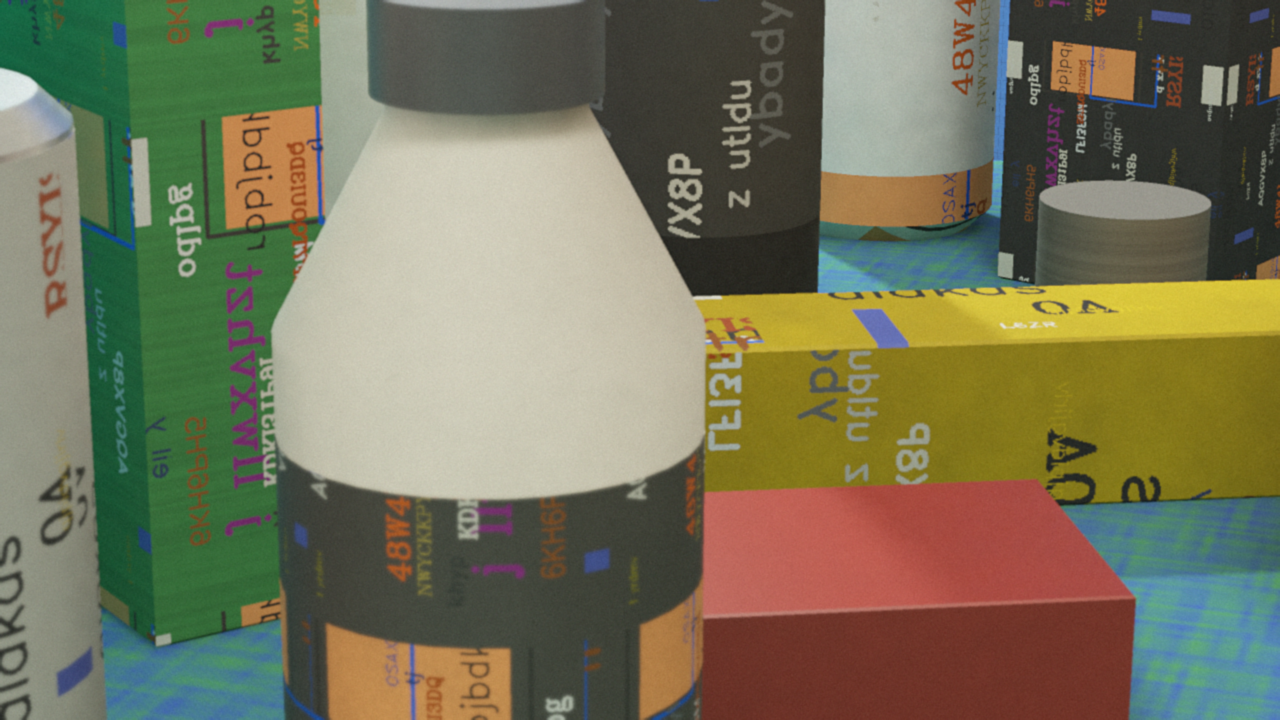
If I'm looking through this camera, how far away is point (1092, 307), in cm? 59.8 centimetres
Which one is closer up, point (89, 510) or the block @ (909, 606)? point (89, 510)
camera to point (246, 609) distance pls
[cm] 51.6 centimetres
